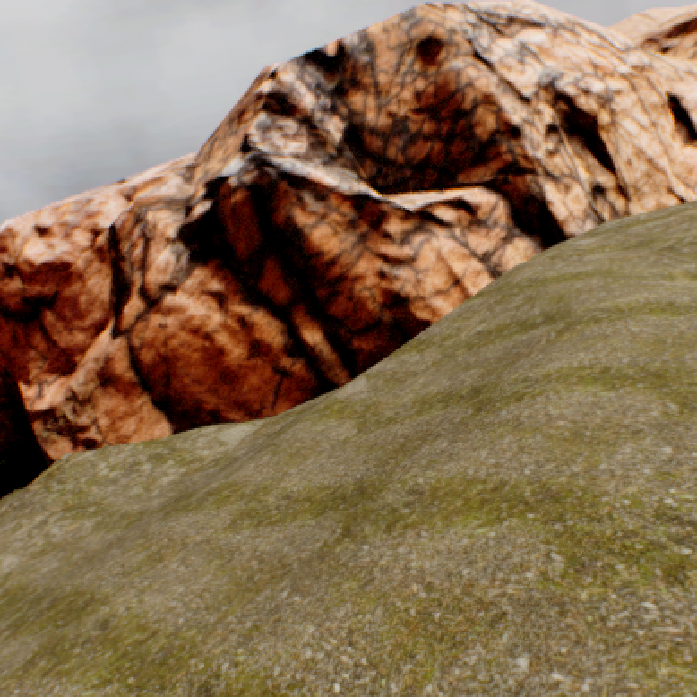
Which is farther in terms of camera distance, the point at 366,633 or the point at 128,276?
the point at 128,276

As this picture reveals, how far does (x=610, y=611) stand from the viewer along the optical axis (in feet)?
12.0

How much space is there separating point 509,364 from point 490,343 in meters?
1.97

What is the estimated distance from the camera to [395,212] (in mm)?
20484

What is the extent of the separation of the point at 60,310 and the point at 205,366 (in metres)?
8.29

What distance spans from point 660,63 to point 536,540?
33859 millimetres

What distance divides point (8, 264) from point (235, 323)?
11908 millimetres

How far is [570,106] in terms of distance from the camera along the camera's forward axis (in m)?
23.0

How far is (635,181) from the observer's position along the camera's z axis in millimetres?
23370

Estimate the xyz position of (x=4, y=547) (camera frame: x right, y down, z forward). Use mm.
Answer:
(-10169, 5996, 17216)

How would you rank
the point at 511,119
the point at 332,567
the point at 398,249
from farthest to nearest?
1. the point at 511,119
2. the point at 398,249
3. the point at 332,567

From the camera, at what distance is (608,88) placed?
77.9ft

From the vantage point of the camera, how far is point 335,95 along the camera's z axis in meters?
24.4

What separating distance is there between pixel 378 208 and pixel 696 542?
17.7 metres

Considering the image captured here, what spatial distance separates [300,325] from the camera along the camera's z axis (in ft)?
68.9

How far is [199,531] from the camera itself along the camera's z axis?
9255 millimetres

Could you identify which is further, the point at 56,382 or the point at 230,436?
the point at 56,382

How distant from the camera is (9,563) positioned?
53.0 feet

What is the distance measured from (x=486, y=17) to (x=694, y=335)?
20.2 meters

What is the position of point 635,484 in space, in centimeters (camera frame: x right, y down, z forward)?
(273, 130, 514)

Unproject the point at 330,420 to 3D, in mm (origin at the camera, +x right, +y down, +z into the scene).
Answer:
(-356, 1595, 12308)

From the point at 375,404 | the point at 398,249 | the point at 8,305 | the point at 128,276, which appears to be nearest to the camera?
the point at 375,404
